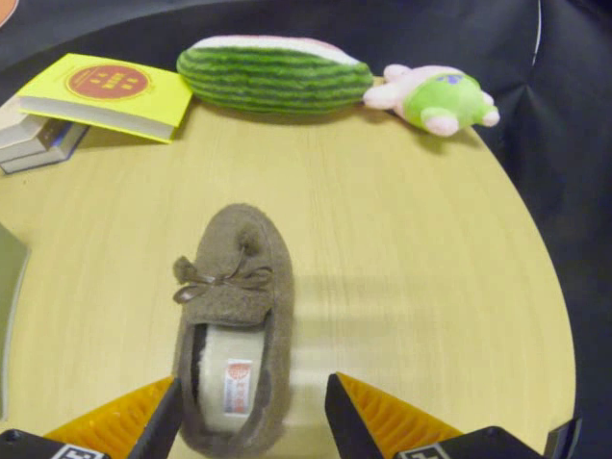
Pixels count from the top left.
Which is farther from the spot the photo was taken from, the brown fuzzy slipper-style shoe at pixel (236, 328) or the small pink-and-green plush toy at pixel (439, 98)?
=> The small pink-and-green plush toy
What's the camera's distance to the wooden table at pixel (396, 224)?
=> 343 mm
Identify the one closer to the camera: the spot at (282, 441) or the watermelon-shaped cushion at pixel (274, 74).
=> The spot at (282, 441)
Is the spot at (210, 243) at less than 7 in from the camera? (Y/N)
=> N
